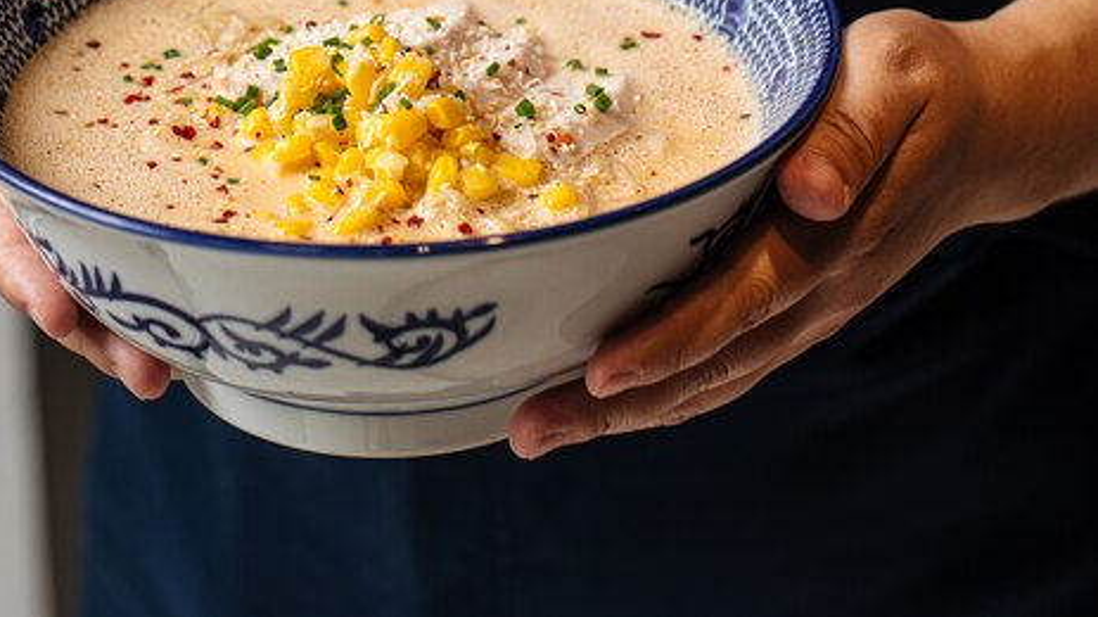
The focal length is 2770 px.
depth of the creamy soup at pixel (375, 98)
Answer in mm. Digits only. 643
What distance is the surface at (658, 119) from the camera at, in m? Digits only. 0.670
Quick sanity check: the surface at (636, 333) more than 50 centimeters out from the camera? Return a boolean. True
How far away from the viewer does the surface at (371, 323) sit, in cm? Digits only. 59.1
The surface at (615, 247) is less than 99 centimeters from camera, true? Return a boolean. True
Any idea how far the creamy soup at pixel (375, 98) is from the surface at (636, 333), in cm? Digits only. 8.2
